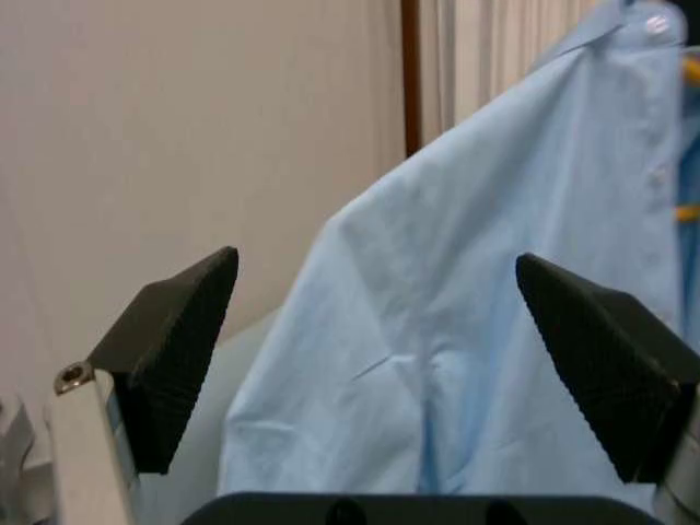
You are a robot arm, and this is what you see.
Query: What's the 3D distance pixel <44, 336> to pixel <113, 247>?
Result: That's roughly 4.9 in.
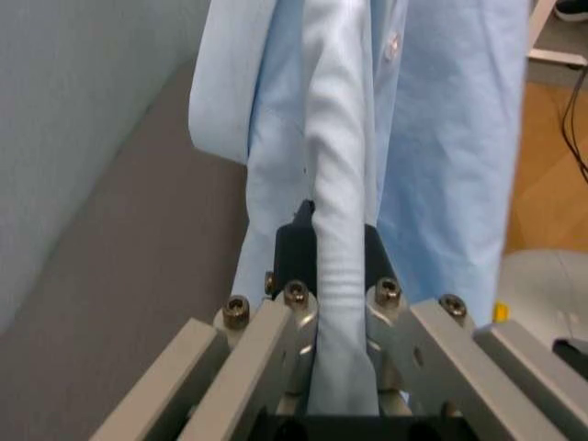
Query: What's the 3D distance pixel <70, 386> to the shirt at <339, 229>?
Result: That's roughly 16.4 in.
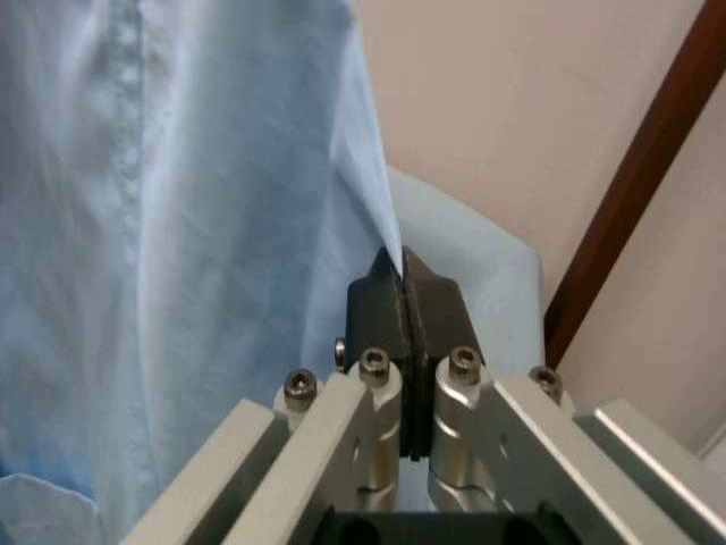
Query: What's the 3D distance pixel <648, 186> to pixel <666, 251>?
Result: That's roughly 6.0 in.
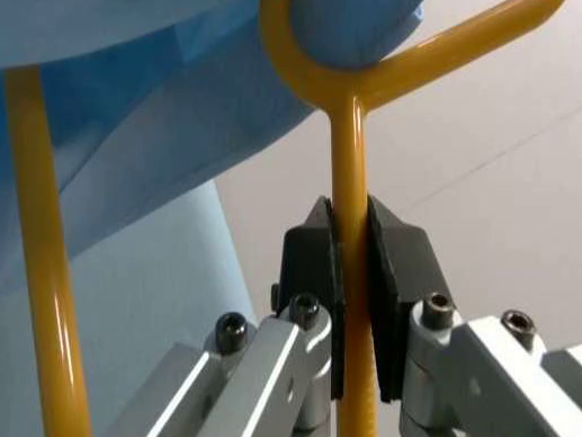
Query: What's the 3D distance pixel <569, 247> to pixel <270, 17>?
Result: That's roughly 25.2 in.
